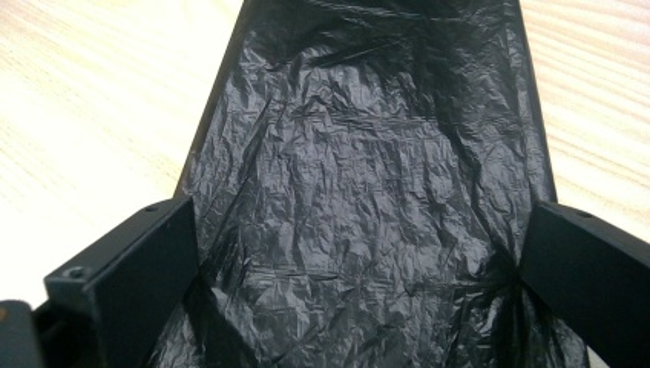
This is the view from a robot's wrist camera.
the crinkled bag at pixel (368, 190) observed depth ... 0.095 m
